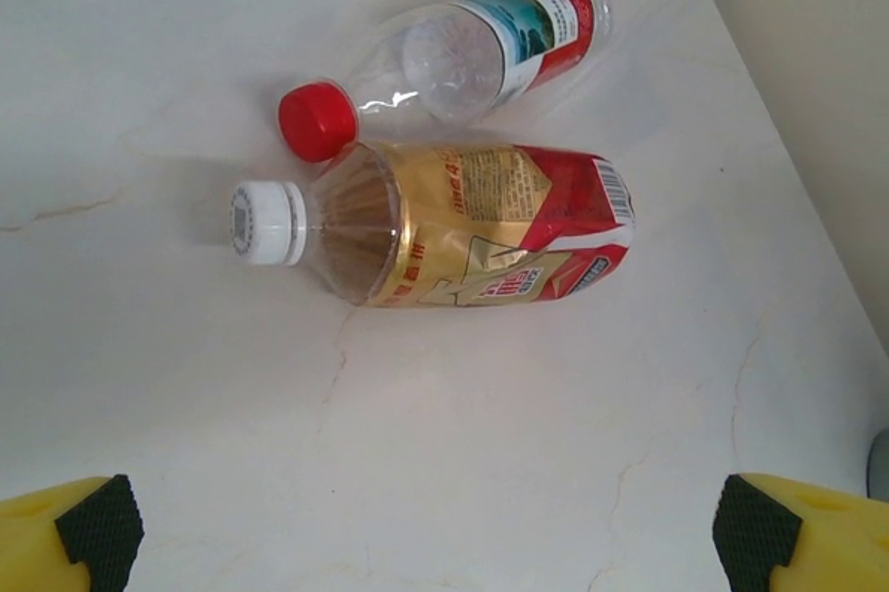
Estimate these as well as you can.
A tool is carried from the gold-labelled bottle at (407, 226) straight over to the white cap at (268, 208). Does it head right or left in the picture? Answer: left
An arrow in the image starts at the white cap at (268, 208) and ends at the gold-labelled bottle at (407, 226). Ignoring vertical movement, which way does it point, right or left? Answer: right
